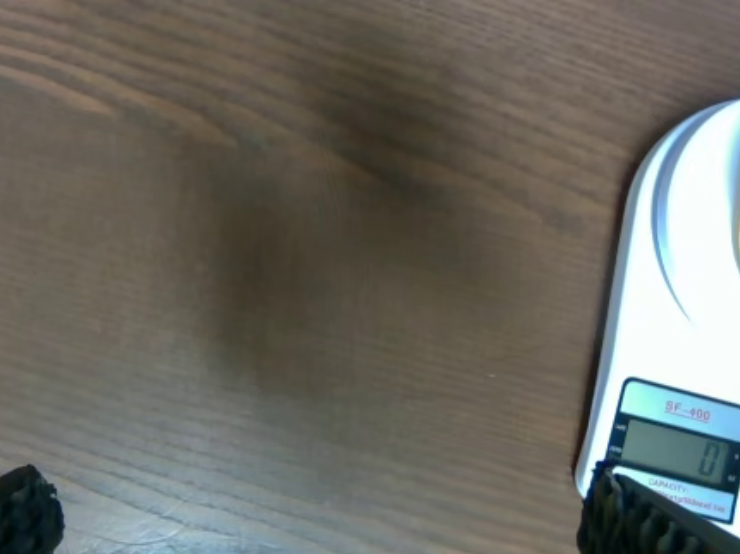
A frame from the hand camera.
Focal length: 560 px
**Question:** How far is the scale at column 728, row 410 in front of your fingers, counting only the gripper's forward direction? Answer in cm. Roughly is fine.
**Answer:** 14 centimeters ahead.

**Question:** How far left/right must the TCP travel to sit in line with the scale? Answer in cm. Roughly is fine.
**Answer:** Looks like 19 centimeters to the right.

